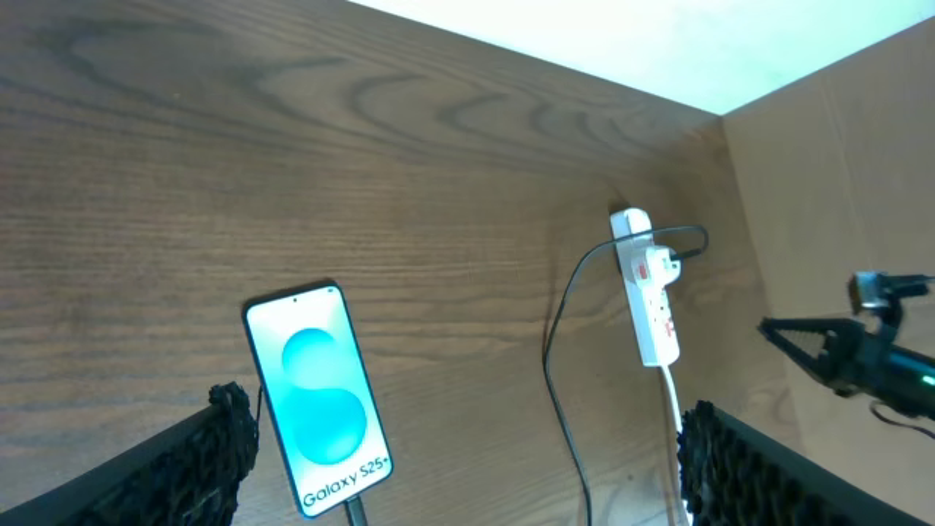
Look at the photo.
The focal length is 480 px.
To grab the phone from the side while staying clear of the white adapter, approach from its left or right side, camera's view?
Left

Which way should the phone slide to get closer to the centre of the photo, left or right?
Right

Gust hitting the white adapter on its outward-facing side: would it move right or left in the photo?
Left

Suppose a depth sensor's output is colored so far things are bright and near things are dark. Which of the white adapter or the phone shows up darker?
The phone

